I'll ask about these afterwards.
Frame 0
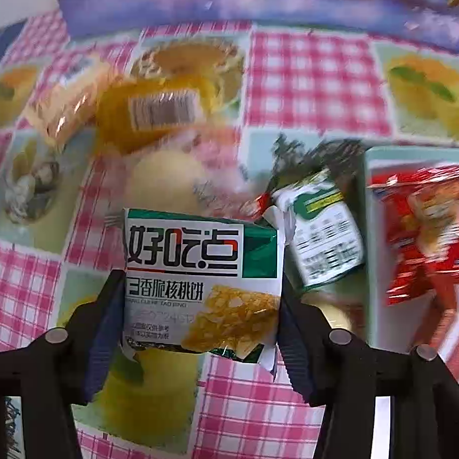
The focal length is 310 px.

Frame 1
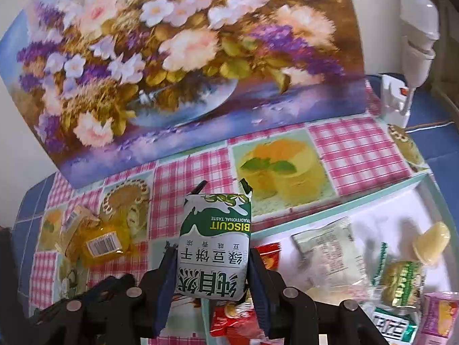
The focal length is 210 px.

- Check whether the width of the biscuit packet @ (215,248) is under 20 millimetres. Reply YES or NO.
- NO
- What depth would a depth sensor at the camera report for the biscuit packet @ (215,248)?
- ~110 millimetres
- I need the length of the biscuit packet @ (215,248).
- ~60 millimetres
